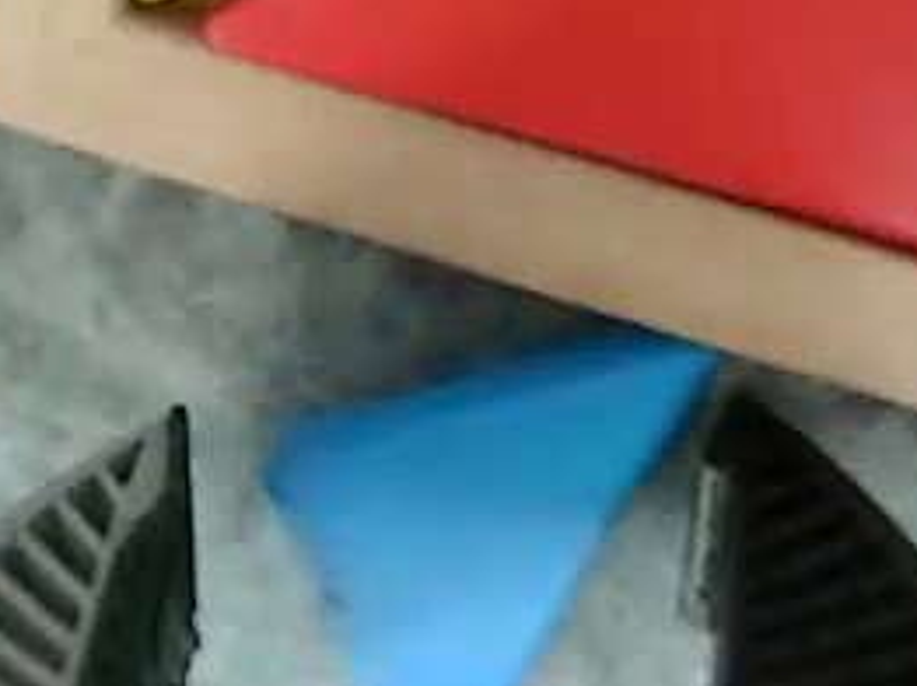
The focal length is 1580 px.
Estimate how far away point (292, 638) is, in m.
0.137
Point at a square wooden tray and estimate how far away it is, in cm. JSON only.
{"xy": [68, 68], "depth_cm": 11.1}
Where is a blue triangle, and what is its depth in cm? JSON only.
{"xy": [449, 509], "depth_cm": 11.9}
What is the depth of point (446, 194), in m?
0.110
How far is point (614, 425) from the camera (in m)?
0.115
